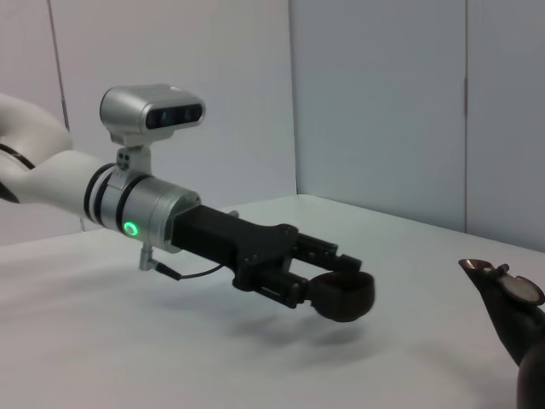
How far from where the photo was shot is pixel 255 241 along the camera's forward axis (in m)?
0.397

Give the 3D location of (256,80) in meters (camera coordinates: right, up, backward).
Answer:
(-0.038, 0.221, -0.911)

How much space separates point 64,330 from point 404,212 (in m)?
0.513

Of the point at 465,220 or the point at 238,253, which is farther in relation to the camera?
the point at 465,220

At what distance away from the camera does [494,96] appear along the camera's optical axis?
62.1cm

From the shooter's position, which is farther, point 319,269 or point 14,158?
point 319,269

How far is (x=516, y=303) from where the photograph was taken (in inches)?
11.02

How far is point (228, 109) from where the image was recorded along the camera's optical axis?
894 mm

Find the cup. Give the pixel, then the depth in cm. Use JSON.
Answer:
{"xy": [346, 298], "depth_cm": 36.3}

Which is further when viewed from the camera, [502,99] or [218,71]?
[218,71]

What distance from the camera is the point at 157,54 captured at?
2.672ft

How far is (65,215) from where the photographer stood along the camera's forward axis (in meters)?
0.799

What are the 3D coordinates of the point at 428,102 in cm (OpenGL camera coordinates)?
(20.5, 14.1, -70.8)

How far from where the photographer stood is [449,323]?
0.434 meters

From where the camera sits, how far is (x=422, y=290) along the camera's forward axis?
1.659 ft

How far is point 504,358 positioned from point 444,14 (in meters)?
0.456

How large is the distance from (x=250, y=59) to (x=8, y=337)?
60.7cm

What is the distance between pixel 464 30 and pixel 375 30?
6.21 inches
